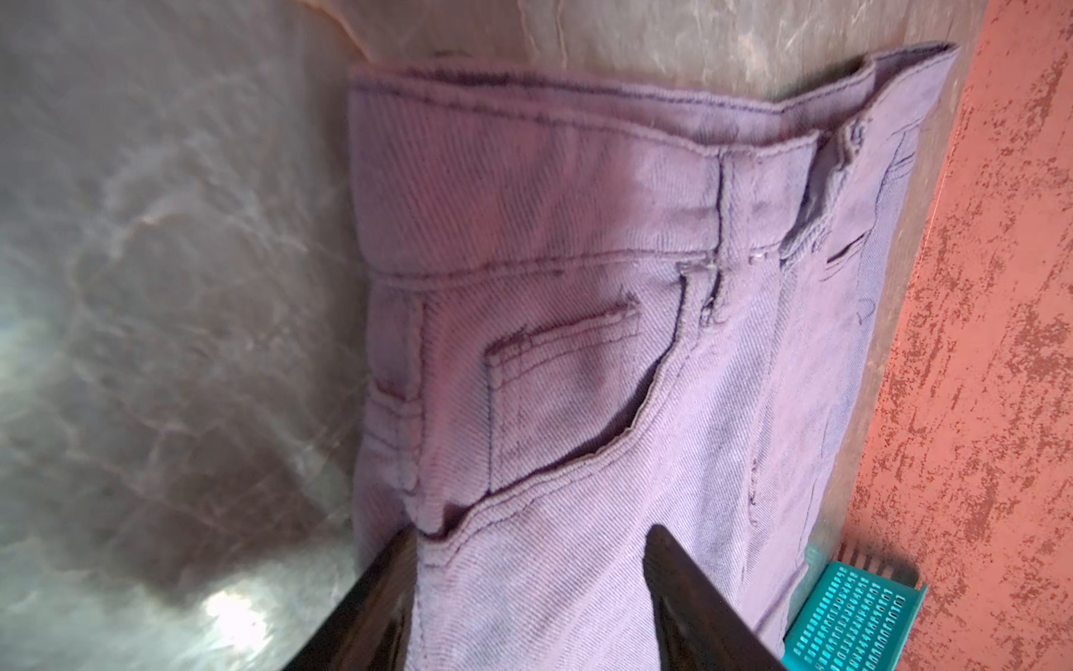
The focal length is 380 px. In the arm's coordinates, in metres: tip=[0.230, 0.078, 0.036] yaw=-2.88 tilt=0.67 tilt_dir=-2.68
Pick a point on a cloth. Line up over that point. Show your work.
Cloth: at (623, 247)
Where the gripper would land: (495, 501)
Error right in the picture ≈ 0.045 m
Error up in the picture ≈ 0.064 m
Picture right, in the arm's axes = (cos(yaw), sin(yaw)) = (cos(-2.88), sin(-2.88)) = (-0.966, -0.259)
Picture up, in the arm's axes = (-sin(yaw), cos(yaw)) = (0.259, -0.966)
Move = error right · picture right + error up · picture up = 0.045 · (-0.966, -0.259) + 0.064 · (0.259, -0.966) = (-0.027, -0.073) m
Target = tip + move = (0.230, 0.078) + (-0.027, -0.073) = (0.203, 0.005) m
Length of the move = √((-0.027)² + (-0.073)²) = 0.078 m
Lined up to begin with (within 0.02 m)? 0.078 ≥ 0.02, so no
